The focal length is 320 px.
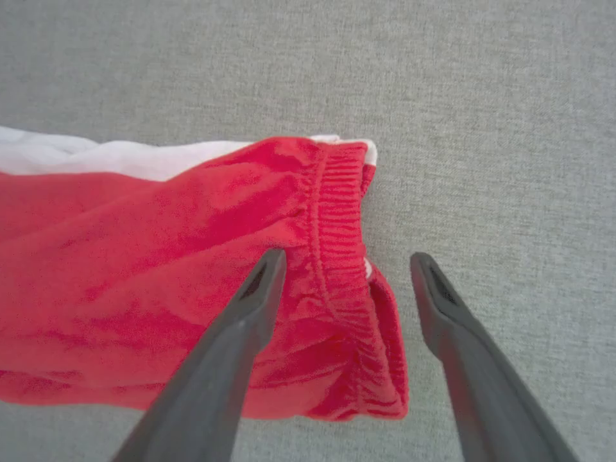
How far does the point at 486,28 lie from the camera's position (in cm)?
13.8

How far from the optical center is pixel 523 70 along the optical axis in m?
0.13

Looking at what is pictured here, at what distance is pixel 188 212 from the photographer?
130 mm

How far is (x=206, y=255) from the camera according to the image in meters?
0.12

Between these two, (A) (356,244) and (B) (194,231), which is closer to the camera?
(A) (356,244)

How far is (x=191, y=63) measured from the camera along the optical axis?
0.538 feet

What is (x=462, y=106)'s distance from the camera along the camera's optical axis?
136mm

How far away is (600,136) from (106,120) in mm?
235

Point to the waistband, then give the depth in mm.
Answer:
(339, 211), 106 mm

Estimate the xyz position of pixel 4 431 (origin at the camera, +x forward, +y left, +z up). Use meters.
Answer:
(0.182, 0.171, -0.113)

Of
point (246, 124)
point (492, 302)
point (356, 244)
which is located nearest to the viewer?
point (356, 244)

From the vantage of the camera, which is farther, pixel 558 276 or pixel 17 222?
pixel 17 222

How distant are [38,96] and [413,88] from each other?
0.20 metres

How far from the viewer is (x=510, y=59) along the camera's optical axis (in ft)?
0.44

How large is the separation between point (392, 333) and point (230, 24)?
0.17 m

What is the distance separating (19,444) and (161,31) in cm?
23.9

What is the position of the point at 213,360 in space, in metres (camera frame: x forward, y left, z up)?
(0.068, 0.019, -0.027)

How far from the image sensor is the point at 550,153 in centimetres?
12.7
